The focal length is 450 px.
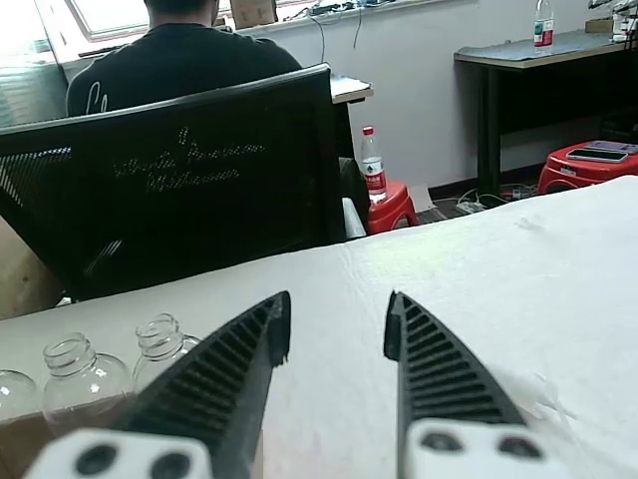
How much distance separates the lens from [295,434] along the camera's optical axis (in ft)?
1.005

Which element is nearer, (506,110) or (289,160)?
(289,160)

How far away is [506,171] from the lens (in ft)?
6.821

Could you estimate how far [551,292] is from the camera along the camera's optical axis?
386 millimetres

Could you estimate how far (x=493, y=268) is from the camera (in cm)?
43.1

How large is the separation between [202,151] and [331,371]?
0.333m

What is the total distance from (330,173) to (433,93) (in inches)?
62.23

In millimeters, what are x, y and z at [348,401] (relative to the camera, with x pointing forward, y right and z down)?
(322, 25, 121)

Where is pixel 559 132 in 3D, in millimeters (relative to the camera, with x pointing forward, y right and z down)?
(2046, 1110, -449)

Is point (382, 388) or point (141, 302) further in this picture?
point (141, 302)

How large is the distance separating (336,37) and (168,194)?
147.8 centimetres

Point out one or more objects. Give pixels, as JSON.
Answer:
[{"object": "red stool", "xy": [390, 204]}, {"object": "black mesh chair", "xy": [189, 180]}, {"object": "dark desk", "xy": [513, 51]}]

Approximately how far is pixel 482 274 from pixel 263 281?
218 mm

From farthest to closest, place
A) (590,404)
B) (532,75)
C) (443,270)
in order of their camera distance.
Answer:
(532,75), (443,270), (590,404)

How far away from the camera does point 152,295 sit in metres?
0.491

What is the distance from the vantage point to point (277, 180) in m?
0.596

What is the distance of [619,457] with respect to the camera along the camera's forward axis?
0.252 m

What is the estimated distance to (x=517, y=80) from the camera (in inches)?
74.42
